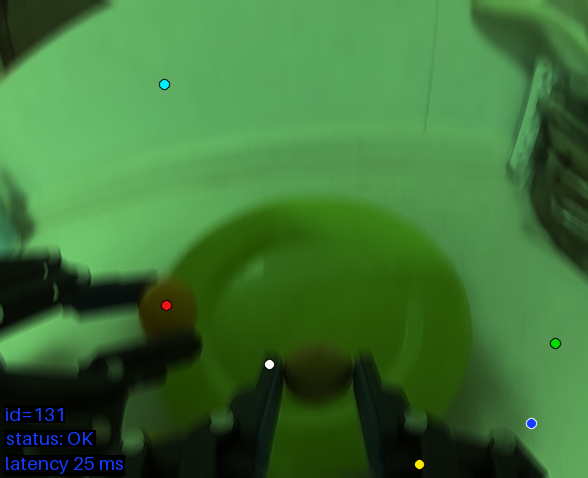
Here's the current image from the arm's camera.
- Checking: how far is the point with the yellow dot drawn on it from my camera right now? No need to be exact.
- 52 mm
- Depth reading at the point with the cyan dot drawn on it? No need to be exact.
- 276 mm
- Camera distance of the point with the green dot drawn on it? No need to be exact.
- 161 mm
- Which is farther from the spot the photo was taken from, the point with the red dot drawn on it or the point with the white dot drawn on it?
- the point with the red dot drawn on it
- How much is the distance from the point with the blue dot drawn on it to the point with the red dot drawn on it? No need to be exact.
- 236 mm
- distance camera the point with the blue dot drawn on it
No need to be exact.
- 124 mm
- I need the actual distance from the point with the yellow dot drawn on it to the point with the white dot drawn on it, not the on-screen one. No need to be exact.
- 68 mm
